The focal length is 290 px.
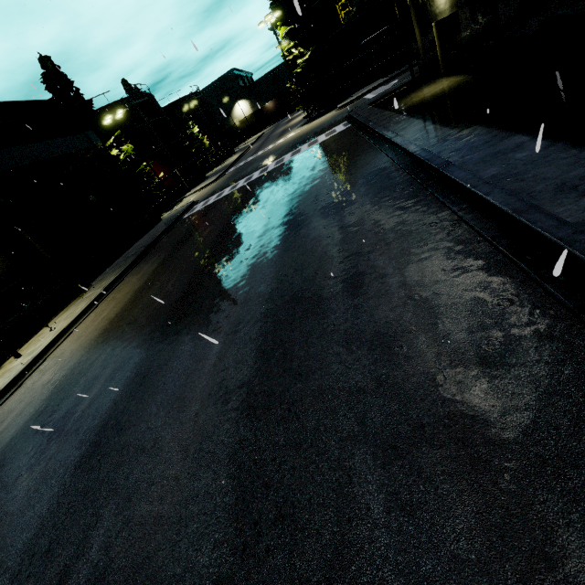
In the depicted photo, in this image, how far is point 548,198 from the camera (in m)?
4.36

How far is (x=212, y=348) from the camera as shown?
6172mm

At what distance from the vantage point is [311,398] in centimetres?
398

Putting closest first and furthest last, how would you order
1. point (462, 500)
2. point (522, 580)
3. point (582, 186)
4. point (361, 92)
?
point (522, 580)
point (462, 500)
point (582, 186)
point (361, 92)

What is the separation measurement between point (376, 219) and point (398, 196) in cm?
109

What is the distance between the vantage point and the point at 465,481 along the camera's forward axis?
2.52m

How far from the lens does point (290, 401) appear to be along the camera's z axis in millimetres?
4102

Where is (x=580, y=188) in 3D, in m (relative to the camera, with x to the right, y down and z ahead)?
(4.14, -1.49, 4.20)

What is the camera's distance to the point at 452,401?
10.1 feet

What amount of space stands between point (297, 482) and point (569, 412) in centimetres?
265

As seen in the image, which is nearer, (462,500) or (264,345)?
(462,500)

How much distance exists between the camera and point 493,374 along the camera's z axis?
309 centimetres

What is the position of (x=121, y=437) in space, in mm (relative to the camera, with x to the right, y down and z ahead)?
(-3124, 2641, 5332)

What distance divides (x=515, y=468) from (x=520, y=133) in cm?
703

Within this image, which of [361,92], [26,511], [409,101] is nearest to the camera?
[26,511]

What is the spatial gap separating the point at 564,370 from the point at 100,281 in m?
21.0

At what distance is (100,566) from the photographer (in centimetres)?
356

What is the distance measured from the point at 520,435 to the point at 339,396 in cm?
185

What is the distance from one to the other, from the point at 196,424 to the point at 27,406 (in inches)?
298

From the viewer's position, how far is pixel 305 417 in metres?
3.79

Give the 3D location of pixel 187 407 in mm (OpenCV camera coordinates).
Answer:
(-1818, 1993, 5082)

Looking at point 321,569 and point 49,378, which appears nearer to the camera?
point 321,569

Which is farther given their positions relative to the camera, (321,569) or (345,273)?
(345,273)
